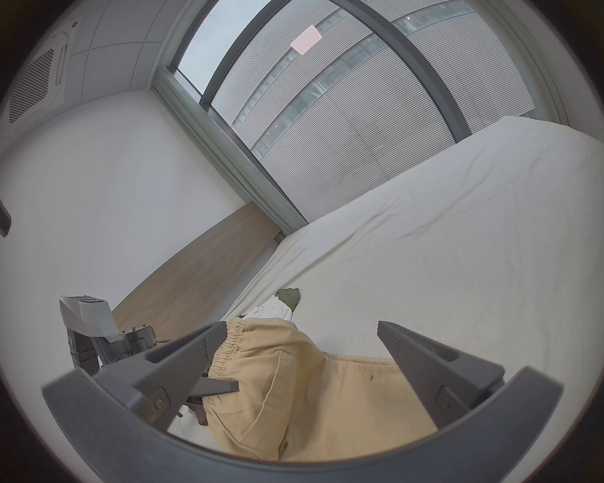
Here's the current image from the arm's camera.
- the surface at (234, 97) z distance from camera: 1074 millimetres.
- the surface at (228, 262) depth (from camera): 1082 millimetres.
- the surface at (196, 191) depth (from camera): 1160 millimetres.
